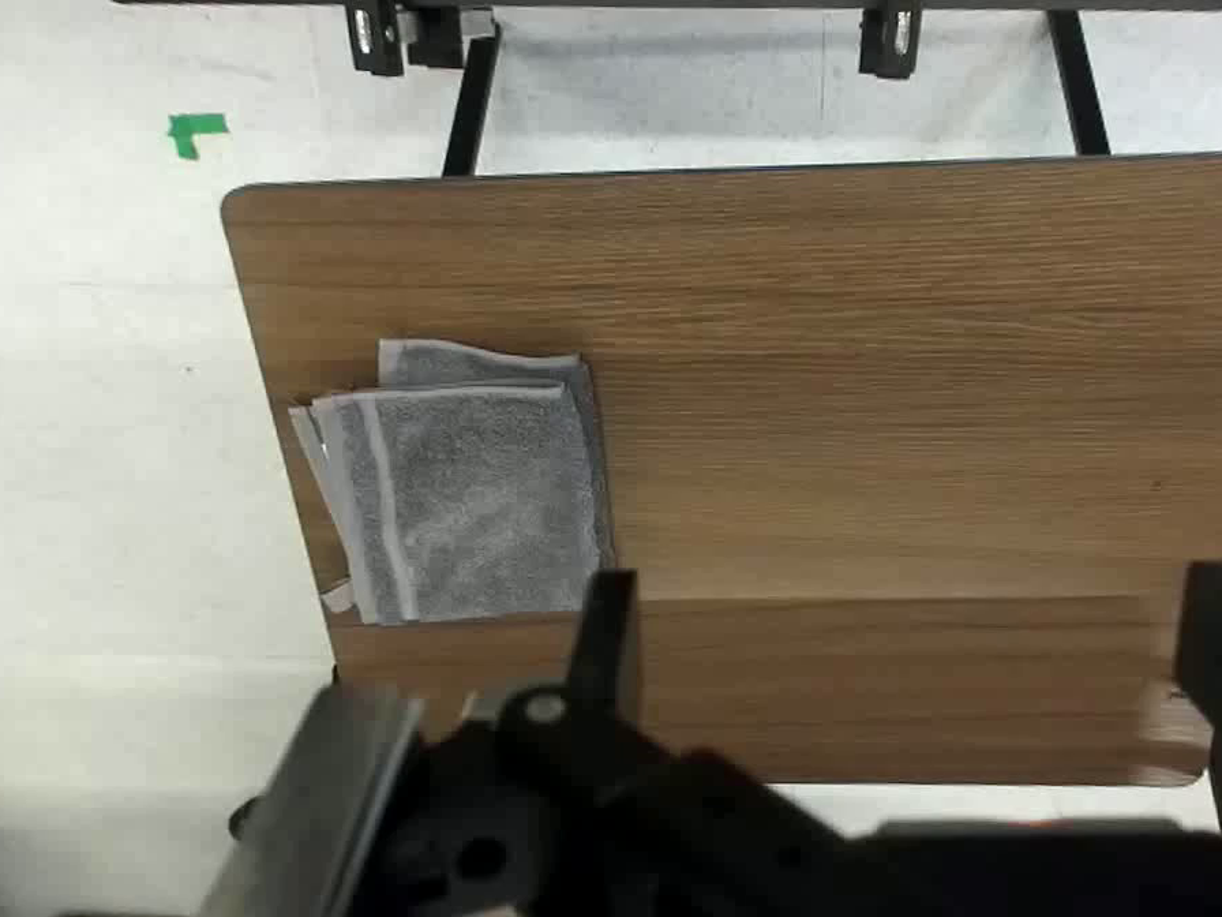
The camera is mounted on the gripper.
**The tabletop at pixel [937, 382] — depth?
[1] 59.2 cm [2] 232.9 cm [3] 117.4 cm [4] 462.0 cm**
1

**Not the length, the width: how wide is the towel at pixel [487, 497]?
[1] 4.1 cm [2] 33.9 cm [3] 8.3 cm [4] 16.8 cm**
4

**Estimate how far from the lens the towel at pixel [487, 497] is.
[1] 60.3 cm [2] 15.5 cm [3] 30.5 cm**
1

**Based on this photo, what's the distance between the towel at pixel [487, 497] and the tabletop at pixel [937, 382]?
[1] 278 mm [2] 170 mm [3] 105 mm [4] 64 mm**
1

